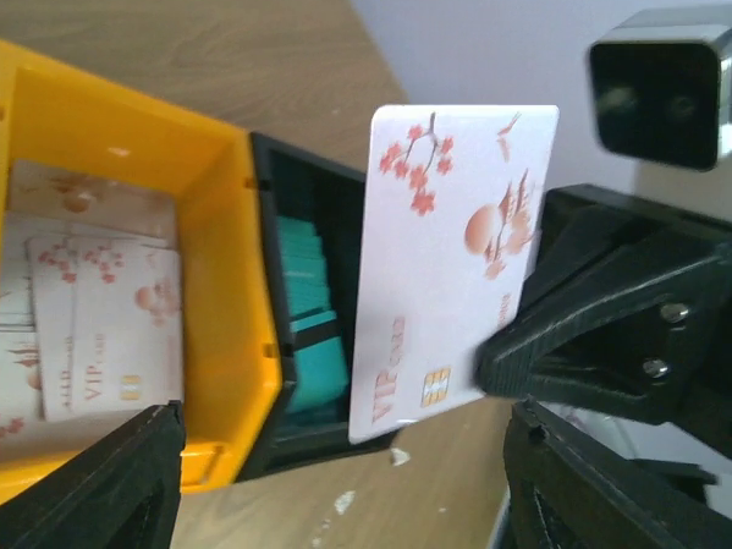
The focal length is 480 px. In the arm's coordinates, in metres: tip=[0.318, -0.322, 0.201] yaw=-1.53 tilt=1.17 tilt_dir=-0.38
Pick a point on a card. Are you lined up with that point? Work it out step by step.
Card: at (456, 173)
Where the gripper would land if lowered straight down: (74, 498)
Error right in the image ≈ 0.003 m
Error up in the image ≈ 0.048 m
Image right, in the arm's axes = (cos(yaw), sin(yaw)) = (cos(-1.53), sin(-1.53)) = (0.041, -0.999)
Image up, in the arm's axes = (-sin(yaw), cos(yaw)) = (0.999, 0.041)
Move = error right × image right + error up × image up = 0.003 × (0.041, -0.999) + 0.048 × (0.999, 0.041) = (0.048, -0.001) m
New position = tip + move = (0.318, -0.322) + (0.048, -0.001) = (0.366, -0.323) m
Length of the move = √(0.048² + (-0.001)²) = 0.048 m
Lined up (within 0.02 m)? 0.048 ≥ 0.02, so no
